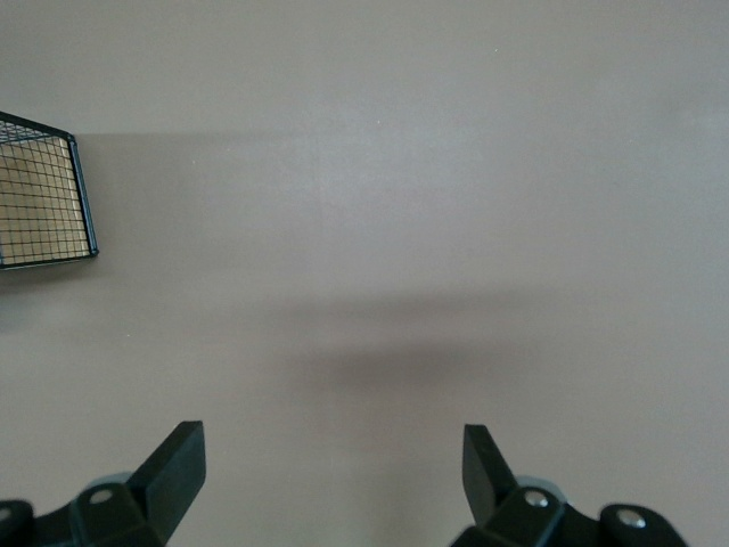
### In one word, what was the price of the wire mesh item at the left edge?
Unknown

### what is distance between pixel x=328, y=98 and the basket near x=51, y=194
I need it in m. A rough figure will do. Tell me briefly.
Roughly 0.36 m.

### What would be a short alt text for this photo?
Gripper over a plain surface with a wire basket

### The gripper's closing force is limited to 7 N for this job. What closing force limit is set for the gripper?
7 N

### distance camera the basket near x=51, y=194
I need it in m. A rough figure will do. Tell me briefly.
It's about 0.54 m away.

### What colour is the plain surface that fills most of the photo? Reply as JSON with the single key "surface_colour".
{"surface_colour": "grey"}

